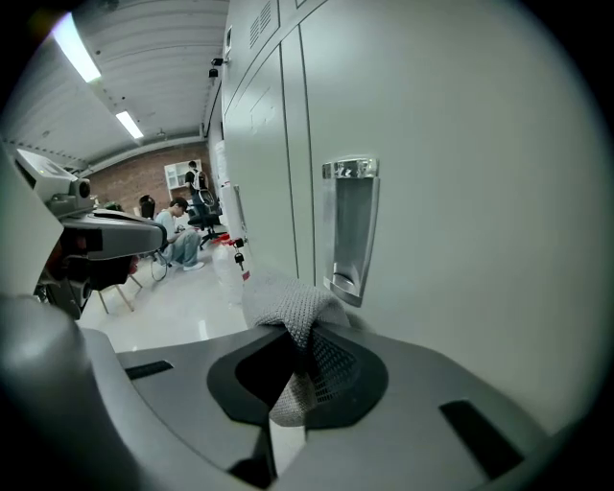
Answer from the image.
How much more distant from the viewpoint is the spot at pixel (307, 256) than the spot at pixel (356, 335)? Measure in m.
=> 0.075m
quick q: the spot at pixel (238, 185) farther from cam than the cloth seen at (292, 312)? True or false?
=> True
Tell me which of the spot at pixel (361, 310) and the spot at pixel (403, 273) is more distant from the lens.
=> The spot at pixel (361, 310)
Can you tell me which is farther away, the spot at pixel (255, 244) or the recessed metal handle seen at (351, 225)?
=> The spot at pixel (255, 244)
Not the pixel distance, the real one: how far is the cloth seen at (292, 312) from the recessed metal handle seen at (351, 225)? Measure in m.
=> 0.072m
